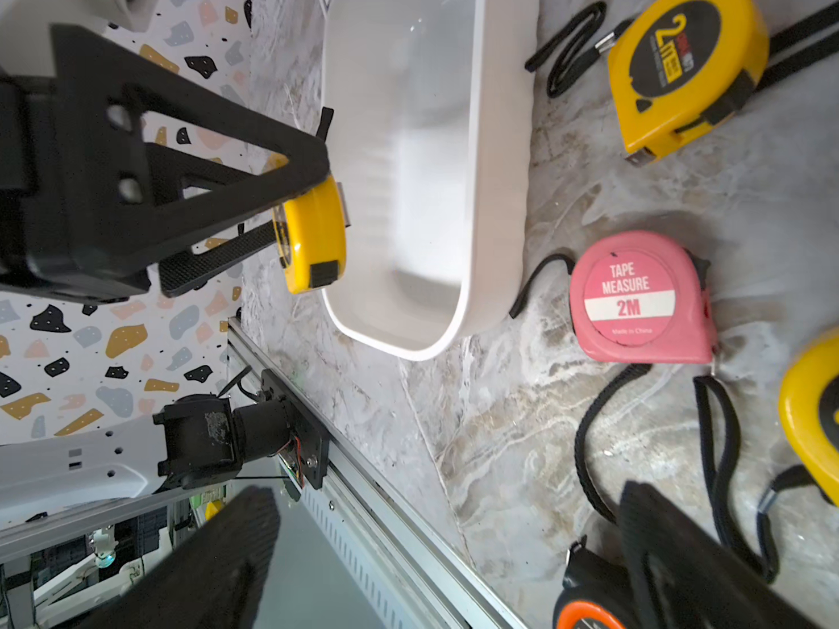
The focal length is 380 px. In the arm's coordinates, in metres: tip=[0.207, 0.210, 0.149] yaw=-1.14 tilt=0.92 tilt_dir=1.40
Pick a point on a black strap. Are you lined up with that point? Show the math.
Black strap: pixel (634, 371)
Where the gripper would land if lowered vertically: (657, 400)
Gap right in the image ≈ -0.008 m
Gap up in the image ≈ 0.013 m
Image right, in the arm's axes = (cos(yaw), sin(yaw)) = (cos(-1.14), sin(-1.14)) = (0.418, -0.909)
Image up, in the arm's axes = (-sin(yaw), cos(yaw)) = (0.909, 0.418)
Move = gap right × image right + gap up × image up = -0.008 × (0.418, -0.909) + 0.013 × (0.909, 0.418) = (0.008, 0.013) m
New position = tip + move = (0.207, 0.210) + (0.008, 0.013) = (0.215, 0.223) m
Distance to move = √(0.008² + 0.013²) = 0.015 m
Lined up (within 0.02 m)? 0.015 < 0.02, so yes
